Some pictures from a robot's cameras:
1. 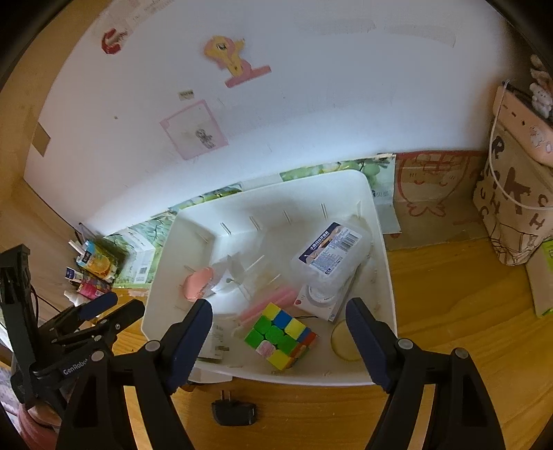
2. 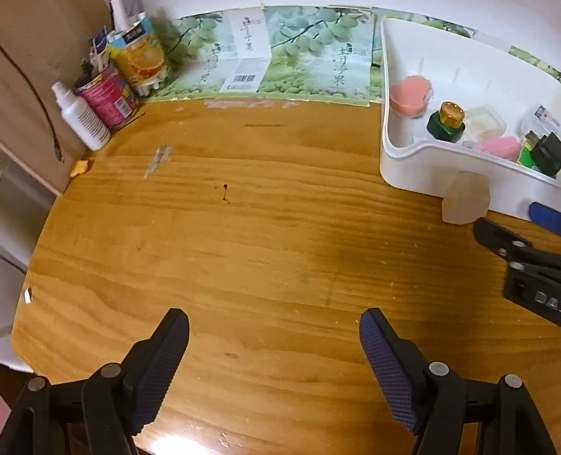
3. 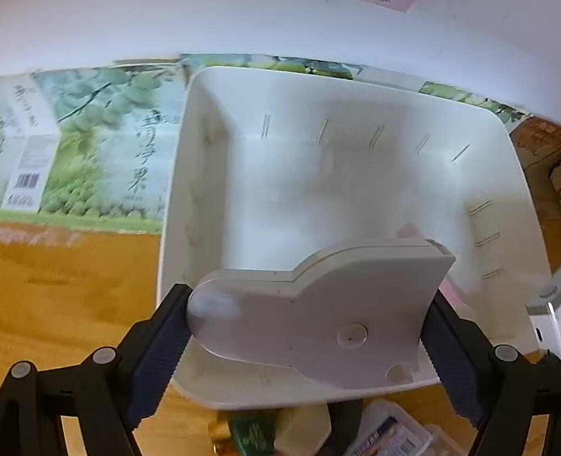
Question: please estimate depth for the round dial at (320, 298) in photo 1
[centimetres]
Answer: 24.9

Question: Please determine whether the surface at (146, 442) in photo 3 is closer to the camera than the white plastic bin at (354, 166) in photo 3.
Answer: yes

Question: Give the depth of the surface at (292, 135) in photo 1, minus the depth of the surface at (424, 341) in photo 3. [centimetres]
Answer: 13.2

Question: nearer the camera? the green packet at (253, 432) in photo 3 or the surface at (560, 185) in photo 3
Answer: green packet at (253, 432) in photo 3

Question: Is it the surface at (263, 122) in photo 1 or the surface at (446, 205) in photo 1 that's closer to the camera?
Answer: surface at (263, 122) in photo 1

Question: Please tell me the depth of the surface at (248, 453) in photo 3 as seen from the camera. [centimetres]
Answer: 18.6

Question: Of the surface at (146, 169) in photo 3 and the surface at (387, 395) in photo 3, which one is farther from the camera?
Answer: surface at (146, 169) in photo 3

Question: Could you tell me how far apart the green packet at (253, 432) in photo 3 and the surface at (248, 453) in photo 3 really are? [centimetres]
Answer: 1.7

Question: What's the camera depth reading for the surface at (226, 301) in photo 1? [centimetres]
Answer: 32.1

